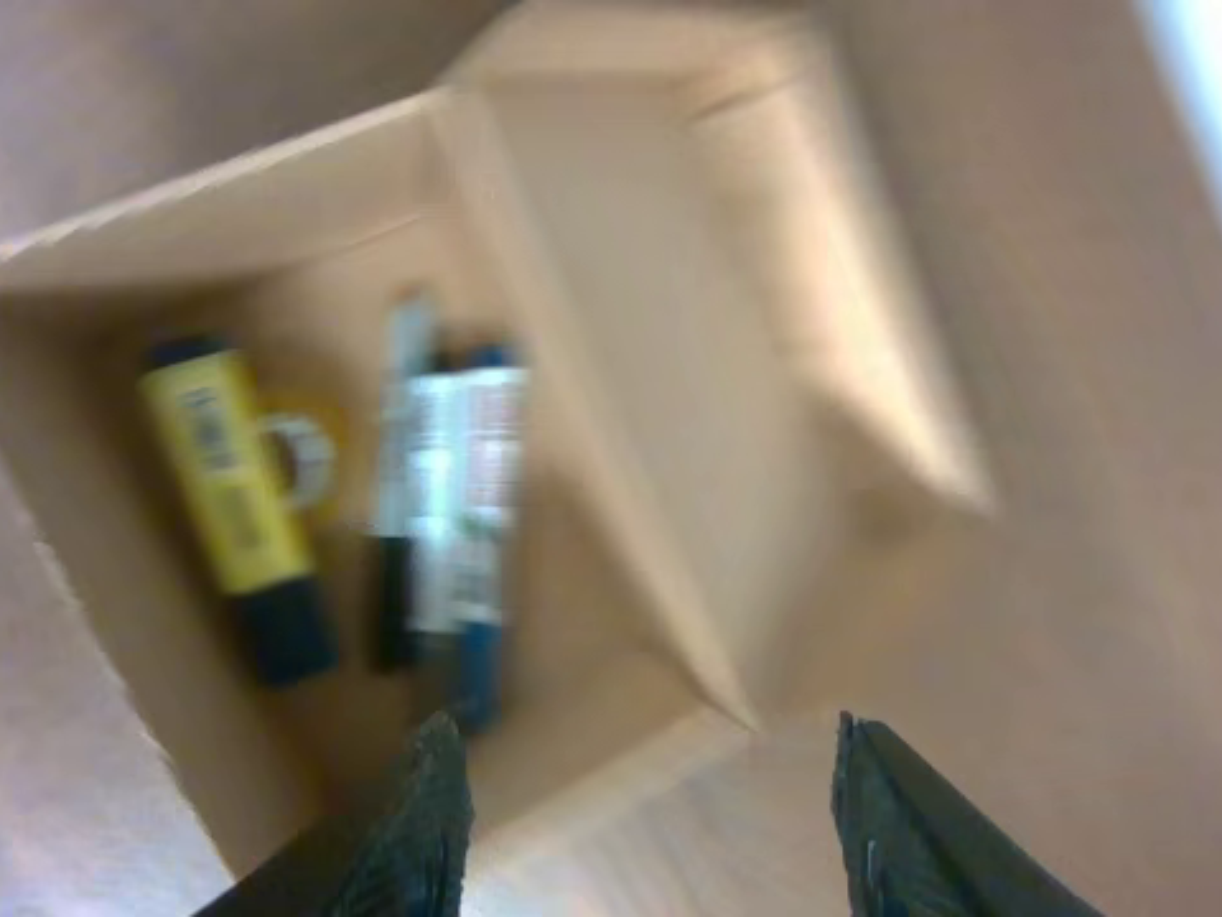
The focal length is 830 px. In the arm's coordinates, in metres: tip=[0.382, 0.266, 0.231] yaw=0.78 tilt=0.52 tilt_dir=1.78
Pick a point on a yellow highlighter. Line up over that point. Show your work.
Yellow highlighter: pixel (197, 380)
Where the gripper would land: (484, 548)
Gap right in the picture ~ -0.092 m
Gap up in the picture ~ 0.057 m
Picture right, in the arm's axes = (cos(yaw), sin(yaw)) = (cos(0.78), sin(0.78)) = (0.711, 0.703)
Picture up, in the arm's axes = (-sin(yaw), cos(yaw)) = (-0.703, 0.711)
Move = gap right * picture right + gap up * picture up = -0.092 * (0.711, 0.703) + 0.057 * (-0.703, 0.711) = (-0.105, -0.024) m
Goal = tip + move = (0.382, 0.266) + (-0.105, -0.024) = (0.277, 0.242) m
Distance to move = sqrt((-0.105)**2 + (-0.024)**2) = 0.108 m
Lined up already (within 0.02 m)? 0.108 >= 0.02, so no
